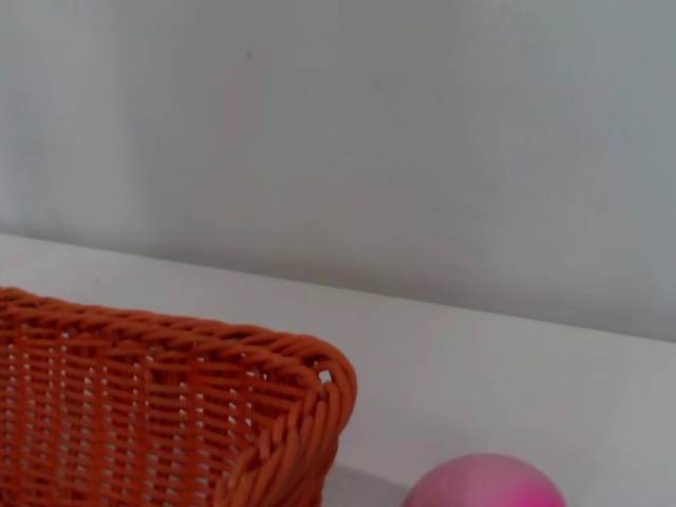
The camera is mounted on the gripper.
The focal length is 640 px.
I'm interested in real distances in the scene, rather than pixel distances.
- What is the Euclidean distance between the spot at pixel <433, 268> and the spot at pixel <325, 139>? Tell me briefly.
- Somewhere around 0.112 m.
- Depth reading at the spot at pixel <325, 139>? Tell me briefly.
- 0.418 m, roughly.
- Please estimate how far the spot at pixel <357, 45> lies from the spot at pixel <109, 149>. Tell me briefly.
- Somewhere around 0.231 m.
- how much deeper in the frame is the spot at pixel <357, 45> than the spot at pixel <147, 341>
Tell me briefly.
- Around 0.140 m deeper.
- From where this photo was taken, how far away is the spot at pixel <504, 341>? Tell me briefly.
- Roughly 0.384 m from the viewpoint.
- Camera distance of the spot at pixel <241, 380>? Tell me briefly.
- About 0.224 m from the camera.
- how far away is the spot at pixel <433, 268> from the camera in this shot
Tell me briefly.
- About 0.429 m.
